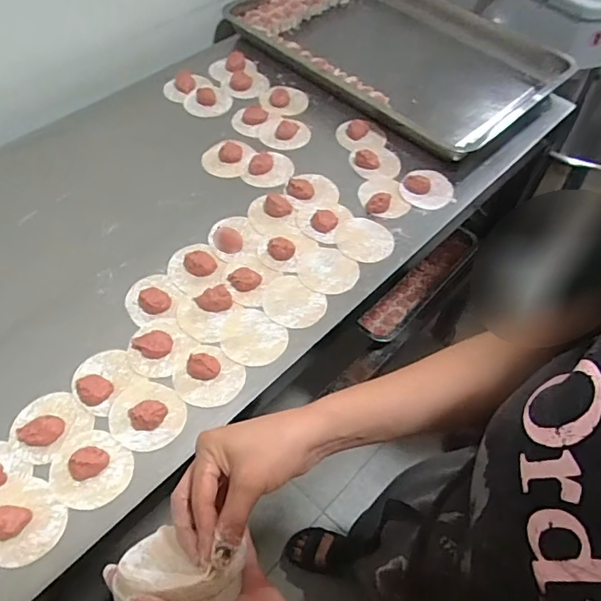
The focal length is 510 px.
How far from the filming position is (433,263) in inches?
44.51

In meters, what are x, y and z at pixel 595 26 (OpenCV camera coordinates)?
(0.568, -0.523, 0.983)

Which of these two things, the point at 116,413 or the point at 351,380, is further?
the point at 351,380

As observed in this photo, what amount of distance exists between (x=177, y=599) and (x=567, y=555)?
9.51 inches

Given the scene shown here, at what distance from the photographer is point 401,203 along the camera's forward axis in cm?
77.7

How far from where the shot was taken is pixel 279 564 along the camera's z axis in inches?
46.38

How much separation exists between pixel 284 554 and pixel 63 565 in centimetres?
79.8

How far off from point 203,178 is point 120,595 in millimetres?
615

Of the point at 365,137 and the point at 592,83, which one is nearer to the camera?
the point at 365,137

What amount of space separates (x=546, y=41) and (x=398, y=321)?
0.604 meters

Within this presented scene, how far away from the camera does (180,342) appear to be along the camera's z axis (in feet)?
2.081

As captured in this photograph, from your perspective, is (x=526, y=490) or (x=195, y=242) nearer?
(x=526, y=490)

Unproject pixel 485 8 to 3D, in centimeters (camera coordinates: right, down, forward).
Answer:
(38.9, -61.0, 108.3)

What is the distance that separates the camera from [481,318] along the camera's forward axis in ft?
4.837

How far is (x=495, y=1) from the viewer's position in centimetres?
107.4

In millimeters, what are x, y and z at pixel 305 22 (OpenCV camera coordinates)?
(13, -580, 1096)

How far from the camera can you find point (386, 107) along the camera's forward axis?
863mm

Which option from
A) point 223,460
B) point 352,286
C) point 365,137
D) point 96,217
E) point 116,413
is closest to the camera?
point 223,460

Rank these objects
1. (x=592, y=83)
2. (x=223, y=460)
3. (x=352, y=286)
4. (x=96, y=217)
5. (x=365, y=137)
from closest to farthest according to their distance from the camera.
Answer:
1. (x=223, y=460)
2. (x=352, y=286)
3. (x=96, y=217)
4. (x=365, y=137)
5. (x=592, y=83)

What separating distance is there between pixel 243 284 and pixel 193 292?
0.067 m

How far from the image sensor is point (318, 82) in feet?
3.098

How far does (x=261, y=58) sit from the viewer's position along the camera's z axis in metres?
0.984

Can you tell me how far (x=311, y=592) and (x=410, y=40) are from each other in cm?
124.3
